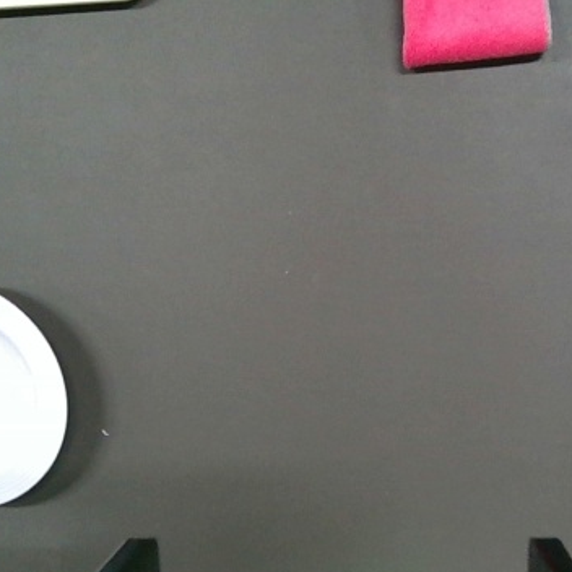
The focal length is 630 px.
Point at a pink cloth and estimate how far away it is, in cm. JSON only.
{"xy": [475, 2], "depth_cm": 50.3}
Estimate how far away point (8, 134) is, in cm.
56.8
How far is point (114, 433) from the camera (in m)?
0.610
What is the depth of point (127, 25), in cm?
54.4
